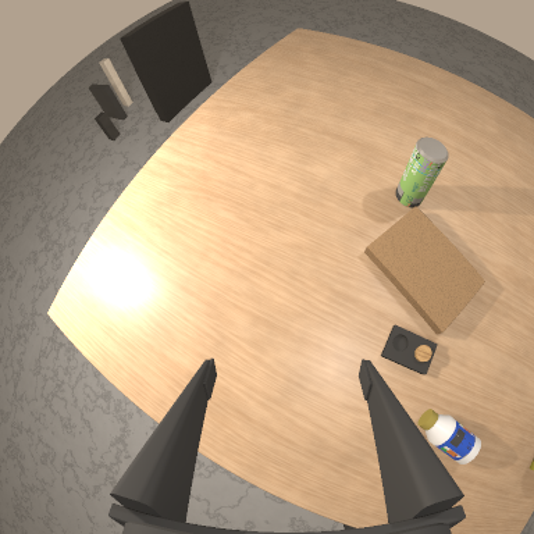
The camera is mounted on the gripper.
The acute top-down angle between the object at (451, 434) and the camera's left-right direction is 43°.
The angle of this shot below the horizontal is 68°.
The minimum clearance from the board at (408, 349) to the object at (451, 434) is 52 mm.
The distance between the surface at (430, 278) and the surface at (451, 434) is 236 mm.
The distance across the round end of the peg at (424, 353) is 25 mm.
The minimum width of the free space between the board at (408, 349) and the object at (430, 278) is 16 mm.
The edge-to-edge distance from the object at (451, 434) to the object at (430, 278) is 114 mm.
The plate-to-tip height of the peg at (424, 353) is 7 mm.
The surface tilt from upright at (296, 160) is 90°.
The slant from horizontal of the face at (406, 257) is 0°.
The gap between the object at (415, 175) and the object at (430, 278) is 8 mm.
